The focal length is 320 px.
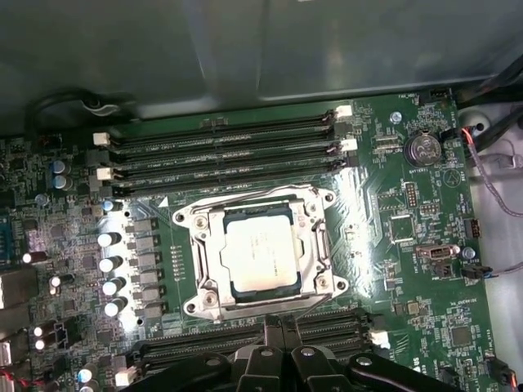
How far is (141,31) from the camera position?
119 millimetres

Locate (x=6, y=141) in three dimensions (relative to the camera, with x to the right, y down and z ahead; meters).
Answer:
(-0.158, -0.036, 0.198)

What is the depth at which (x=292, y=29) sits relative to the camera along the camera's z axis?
0.127m

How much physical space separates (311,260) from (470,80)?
15.7 cm

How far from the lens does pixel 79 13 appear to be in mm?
106

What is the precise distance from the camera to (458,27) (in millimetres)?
143

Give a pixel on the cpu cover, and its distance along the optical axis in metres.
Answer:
(316, 246), 0.199 metres

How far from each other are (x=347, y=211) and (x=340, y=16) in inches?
4.64

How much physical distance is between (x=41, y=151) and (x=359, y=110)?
20.3cm

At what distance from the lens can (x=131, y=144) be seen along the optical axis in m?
0.198

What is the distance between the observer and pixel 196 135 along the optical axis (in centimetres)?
20.2

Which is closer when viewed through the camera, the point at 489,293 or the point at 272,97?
the point at 272,97

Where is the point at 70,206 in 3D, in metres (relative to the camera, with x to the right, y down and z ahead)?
(-0.117, 0.004, 0.197)

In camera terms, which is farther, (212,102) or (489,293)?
(489,293)

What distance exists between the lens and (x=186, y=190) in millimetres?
201

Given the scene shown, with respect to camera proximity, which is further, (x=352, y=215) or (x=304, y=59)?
(x=352, y=215)

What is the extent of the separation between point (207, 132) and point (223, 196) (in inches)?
1.62

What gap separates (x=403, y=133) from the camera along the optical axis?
0.212 m
